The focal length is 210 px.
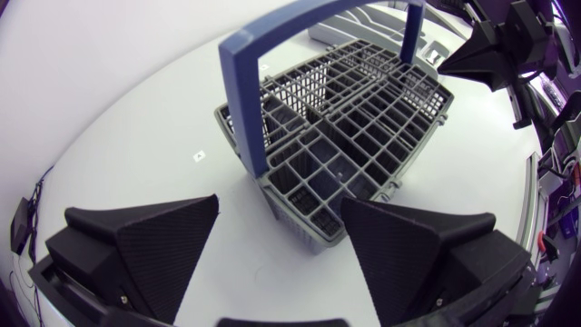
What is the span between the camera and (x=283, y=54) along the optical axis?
1.444 ft

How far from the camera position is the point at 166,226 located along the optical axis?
5.9 cm

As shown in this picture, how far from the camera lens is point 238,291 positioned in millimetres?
188

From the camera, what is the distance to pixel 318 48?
0.444m

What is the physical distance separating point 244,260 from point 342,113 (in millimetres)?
188

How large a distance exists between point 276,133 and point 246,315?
0.200 meters

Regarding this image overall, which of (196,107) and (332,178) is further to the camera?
(196,107)

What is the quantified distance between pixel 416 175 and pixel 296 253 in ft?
0.636

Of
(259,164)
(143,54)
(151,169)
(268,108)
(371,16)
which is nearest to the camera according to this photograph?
(259,164)

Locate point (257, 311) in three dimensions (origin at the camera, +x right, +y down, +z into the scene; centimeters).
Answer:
(-2.7, 17.9, 17.3)

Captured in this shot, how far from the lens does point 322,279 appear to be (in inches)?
7.46

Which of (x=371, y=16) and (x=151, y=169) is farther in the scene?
(x=371, y=16)

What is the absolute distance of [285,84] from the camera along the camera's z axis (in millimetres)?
196

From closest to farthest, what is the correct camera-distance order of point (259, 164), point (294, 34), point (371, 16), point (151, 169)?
1. point (294, 34)
2. point (259, 164)
3. point (151, 169)
4. point (371, 16)

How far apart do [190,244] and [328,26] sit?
47.3 cm

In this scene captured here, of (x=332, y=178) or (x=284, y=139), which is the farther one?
(x=284, y=139)

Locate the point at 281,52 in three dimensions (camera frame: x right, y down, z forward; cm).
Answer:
(0.0, -22.5, 44.7)

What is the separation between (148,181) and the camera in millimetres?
280

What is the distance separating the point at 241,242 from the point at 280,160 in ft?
0.443

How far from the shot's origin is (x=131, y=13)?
0.327m

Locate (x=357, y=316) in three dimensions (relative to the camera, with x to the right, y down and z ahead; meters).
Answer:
(0.082, 0.184, 0.157)

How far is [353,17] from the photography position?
0.468 meters

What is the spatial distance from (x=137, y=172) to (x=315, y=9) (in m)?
0.356
